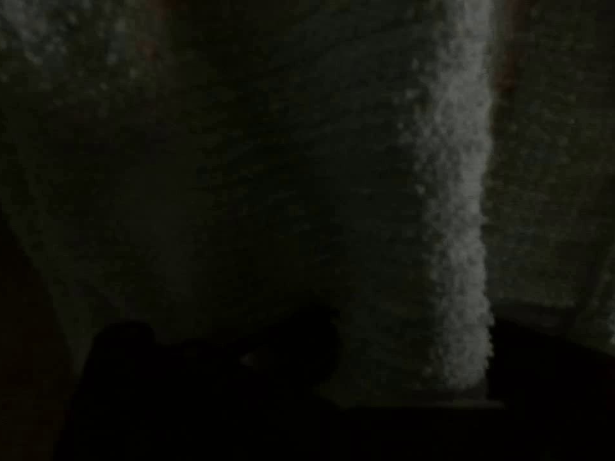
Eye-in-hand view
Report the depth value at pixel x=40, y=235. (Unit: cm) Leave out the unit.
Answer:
12.9
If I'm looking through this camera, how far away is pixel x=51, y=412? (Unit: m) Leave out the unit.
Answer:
0.166
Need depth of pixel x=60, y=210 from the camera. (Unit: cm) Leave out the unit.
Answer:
12.7
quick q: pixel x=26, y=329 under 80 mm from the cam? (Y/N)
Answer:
N
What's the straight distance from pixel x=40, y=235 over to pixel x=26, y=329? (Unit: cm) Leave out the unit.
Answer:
4.1
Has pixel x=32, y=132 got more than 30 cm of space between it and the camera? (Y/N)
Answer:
N
